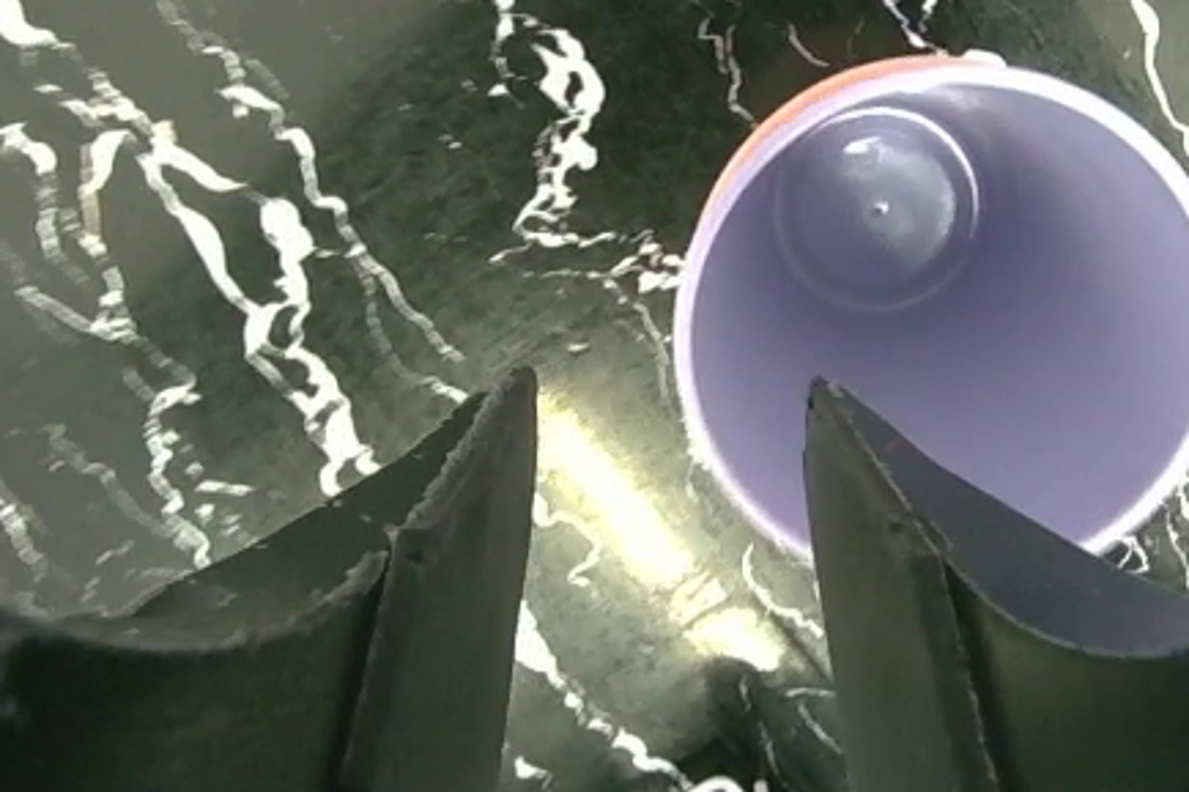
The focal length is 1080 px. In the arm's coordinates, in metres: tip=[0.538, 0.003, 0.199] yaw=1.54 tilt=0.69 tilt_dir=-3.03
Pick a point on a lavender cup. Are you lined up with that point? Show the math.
Lavender cup: pixel (995, 283)
Where the gripper would land if it went straight down: (745, 217)
Offset right in the image ≈ 0.066 m
Offset up in the image ≈ -0.009 m
Image right, in the arm's axes = (cos(yaw), sin(yaw)) = (cos(1.54), sin(1.54)) = (0.031, 1.000)
Image up, in the arm's axes = (-sin(yaw), cos(yaw)) = (-1.000, 0.031)
Move = offset right · image right + offset up · image up = 0.066 · (0.031, 1.000) + (-0.009) · (-1.000, 0.031) = (0.011, 0.066) m
Target = tip + move = (0.538, 0.003) + (0.011, 0.066) = (0.549, 0.069) m
Distance to move = √(0.011² + 0.066²) = 0.067 m
Lined up (within 0.02 m)? 0.067 ≥ 0.02, so no
